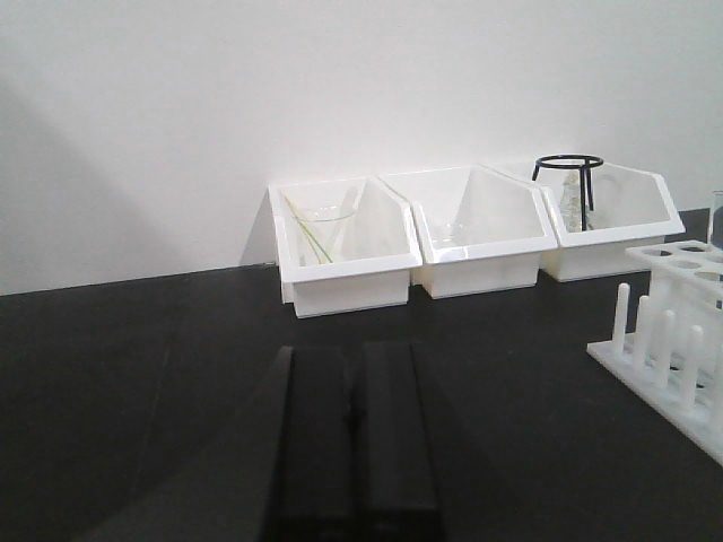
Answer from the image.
Input: Could you tell me how far apart point (318, 444) and the rack at (678, 338) really are? [mm] No need to be exact. Just the number.
Output: 433
Input: how far away is point (480, 76) from point (358, 318)
[mm] No need to be exact. Just the number.
Output: 412
Input: Tell me how far into the scene the rack at (678, 338) sits, measured from the camera. [mm] No need to be exact. Just the number.
Output: 431
